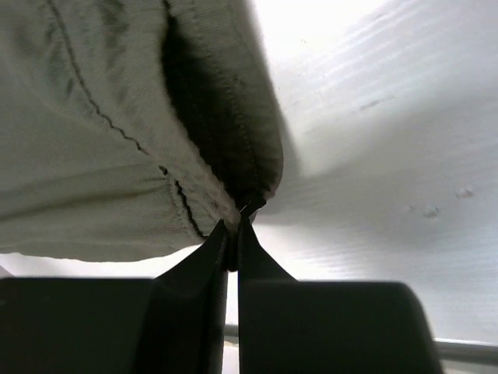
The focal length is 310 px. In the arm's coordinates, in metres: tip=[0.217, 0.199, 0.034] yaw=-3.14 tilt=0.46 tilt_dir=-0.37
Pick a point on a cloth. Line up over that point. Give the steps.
Cloth: at (125, 163)
Going straight down, the gripper lands at: (245, 211)
Gap right in the image ≈ -0.076 m
Gap up in the image ≈ 0.007 m
Image right, in the arm's axes = (cos(yaw), sin(yaw)) = (cos(-3.14), sin(-3.14)) = (-1.000, -0.002)
Image up, in the arm's axes = (-sin(yaw), cos(yaw)) = (0.002, -1.000)
Move = gap right * image right + gap up * image up = -0.076 * (-1.000, -0.002) + 0.007 * (0.002, -1.000) = (0.076, -0.007) m
New position = tip + move = (0.217, 0.199) + (0.076, -0.007) = (0.293, 0.192) m
Length of the move = sqrt(0.076^2 + (-0.007)^2) = 0.076 m
Lined up before the move (within 0.02 m)? 0.076 >= 0.02, so no
